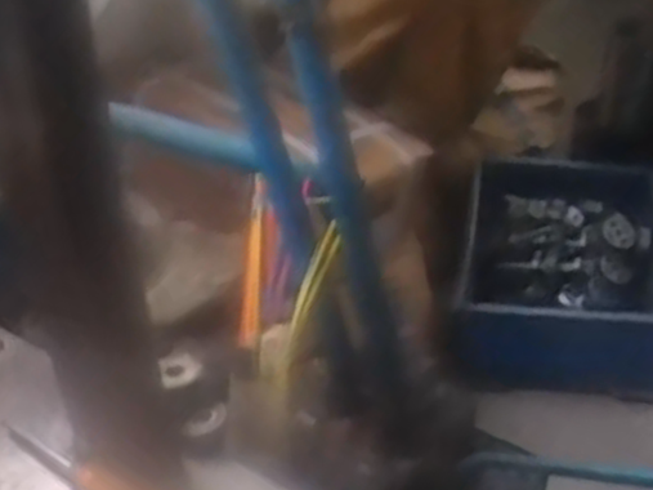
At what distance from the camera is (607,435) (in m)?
1.25

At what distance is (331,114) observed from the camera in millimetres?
652

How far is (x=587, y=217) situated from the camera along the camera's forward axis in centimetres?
143.8

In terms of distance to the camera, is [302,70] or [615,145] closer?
[302,70]

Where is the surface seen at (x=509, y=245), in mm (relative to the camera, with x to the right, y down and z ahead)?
(268, 1, 1418)

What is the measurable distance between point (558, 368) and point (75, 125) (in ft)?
3.05

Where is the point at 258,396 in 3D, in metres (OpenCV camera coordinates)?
(-0.051, 0.114, 0.731)

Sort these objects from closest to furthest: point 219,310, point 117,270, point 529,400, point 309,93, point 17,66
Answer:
point 17,66 < point 117,270 < point 309,93 < point 219,310 < point 529,400

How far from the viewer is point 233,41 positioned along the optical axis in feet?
2.24

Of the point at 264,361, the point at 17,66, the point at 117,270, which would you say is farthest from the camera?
the point at 264,361

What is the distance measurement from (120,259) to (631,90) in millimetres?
1181

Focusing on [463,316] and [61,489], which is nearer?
[61,489]

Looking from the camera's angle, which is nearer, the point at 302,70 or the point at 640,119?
the point at 302,70

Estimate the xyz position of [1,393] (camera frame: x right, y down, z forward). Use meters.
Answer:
(-0.239, 0.111, 0.735)

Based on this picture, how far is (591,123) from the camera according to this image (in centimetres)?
161.3

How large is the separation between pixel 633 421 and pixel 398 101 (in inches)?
21.76

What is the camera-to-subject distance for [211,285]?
2.966ft

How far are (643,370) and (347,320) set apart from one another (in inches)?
27.21

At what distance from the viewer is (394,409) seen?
2.546 feet

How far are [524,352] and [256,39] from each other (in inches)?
29.82

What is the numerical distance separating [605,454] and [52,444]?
0.76 m

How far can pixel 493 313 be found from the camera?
50.48 inches

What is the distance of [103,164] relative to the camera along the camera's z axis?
1.808 feet
